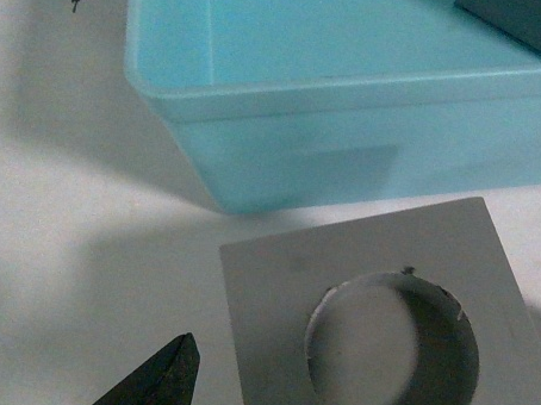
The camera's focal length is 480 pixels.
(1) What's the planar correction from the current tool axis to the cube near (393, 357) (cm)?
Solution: Approximately 0.8 cm to the right and 3.5 cm down.
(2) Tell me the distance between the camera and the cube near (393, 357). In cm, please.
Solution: About 14.6 cm.
